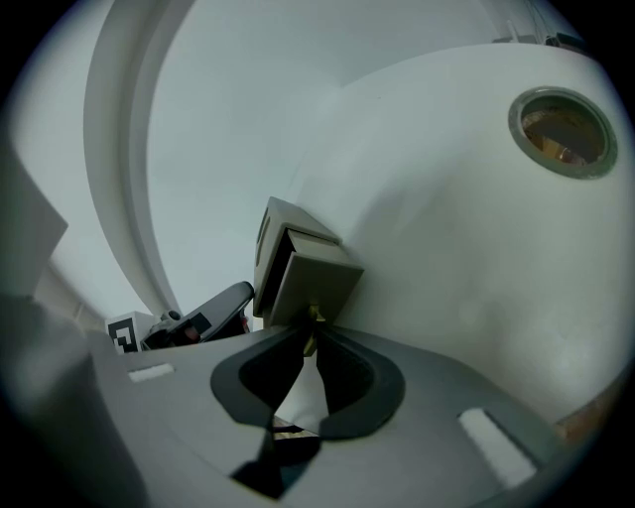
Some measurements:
I need to know: is the drawer at pixel (320, 280) over 25 centimetres from the camera? Answer yes or no. no
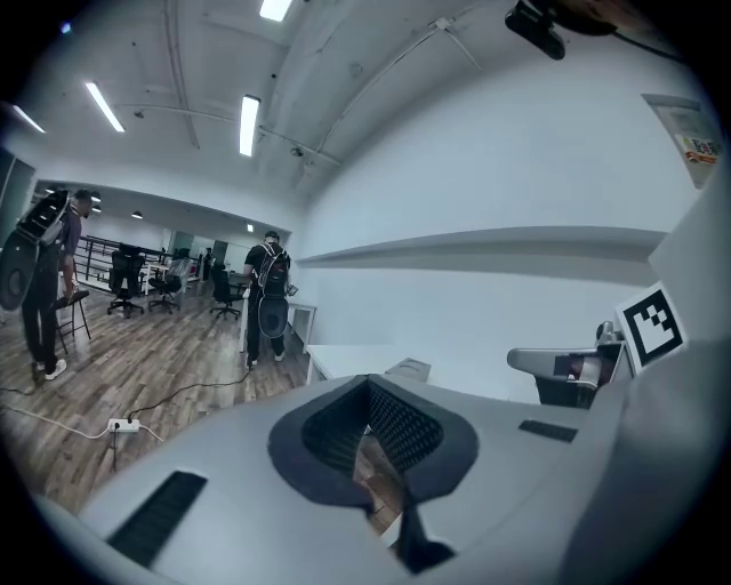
I need to know: is the spot at pixel (412, 296) over 63 centimetres from the camera? Answer yes or no. yes
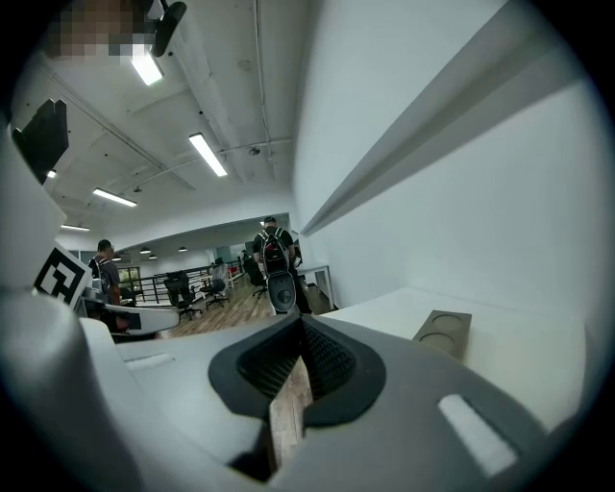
I need to know: is the spot at pixel (227, 151) over 100 centimetres from the camera? Answer yes or no. yes
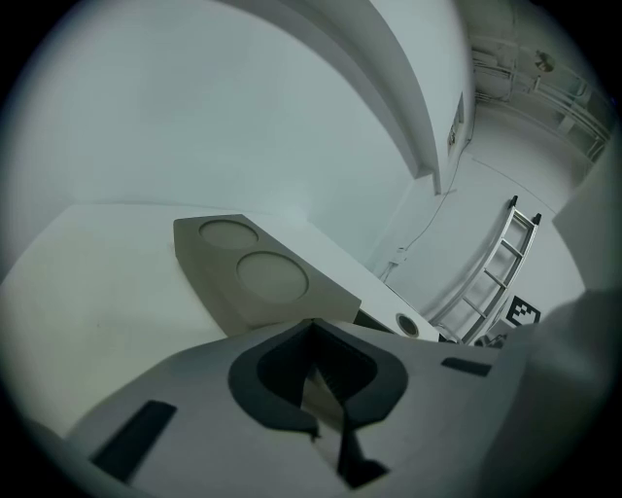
I need to know: is the box at pixel (255, 277) over 6.6 centimetres from the camera? Answer yes or no. yes
